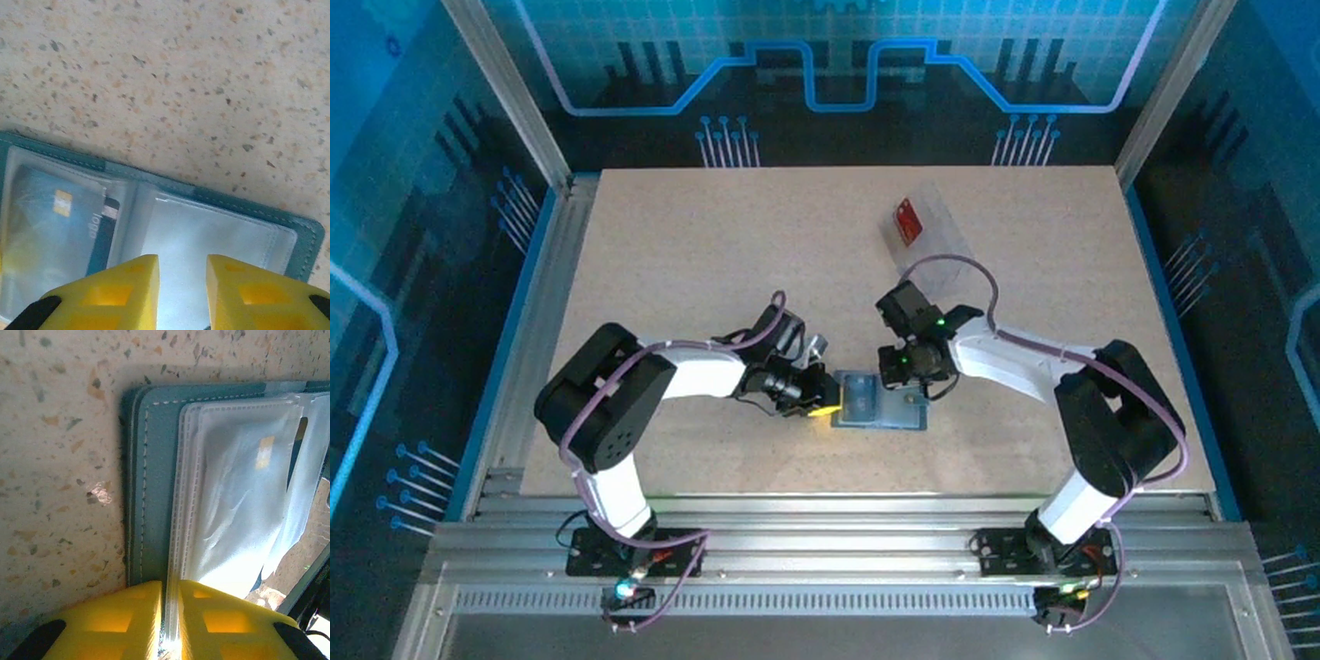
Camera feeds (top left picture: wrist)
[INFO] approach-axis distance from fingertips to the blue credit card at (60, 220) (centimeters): 2.9
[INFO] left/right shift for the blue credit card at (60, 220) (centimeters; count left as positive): 5.4
